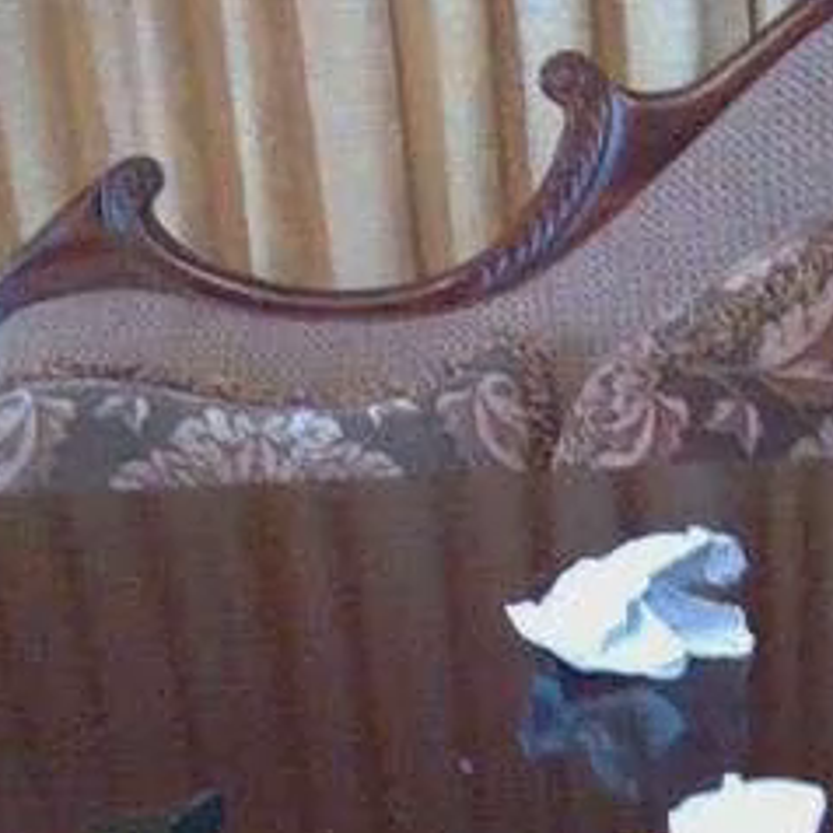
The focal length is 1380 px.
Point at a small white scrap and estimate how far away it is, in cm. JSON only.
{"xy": [621, 614], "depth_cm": 33.7}
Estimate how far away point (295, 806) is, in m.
0.305
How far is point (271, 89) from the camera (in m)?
2.178
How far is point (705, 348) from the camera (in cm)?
141.1
